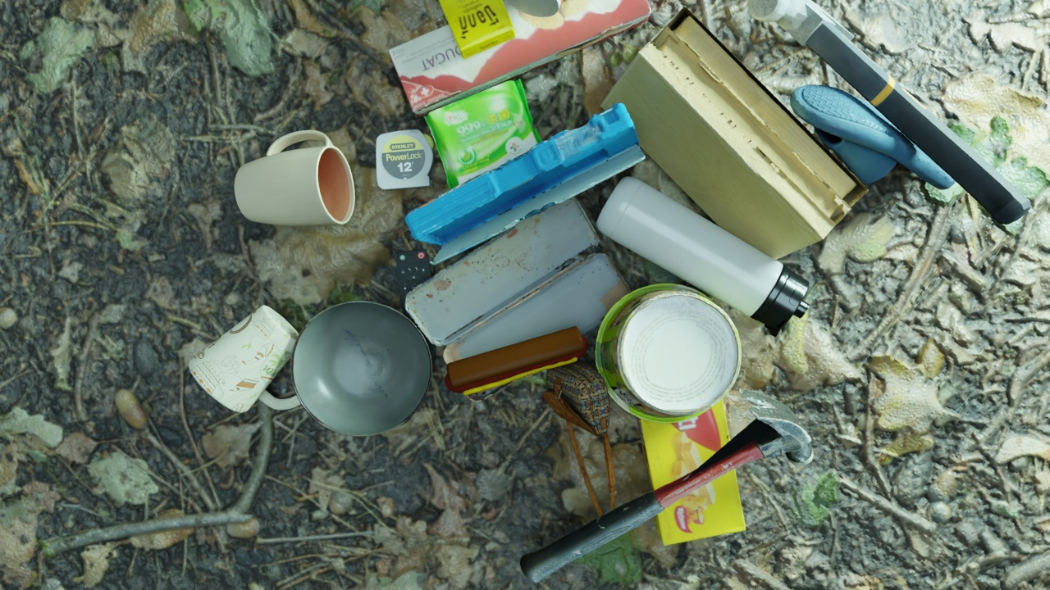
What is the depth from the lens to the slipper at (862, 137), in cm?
76.5
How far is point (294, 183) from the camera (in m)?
0.764
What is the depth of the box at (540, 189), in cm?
77.2
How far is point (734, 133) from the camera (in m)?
0.691
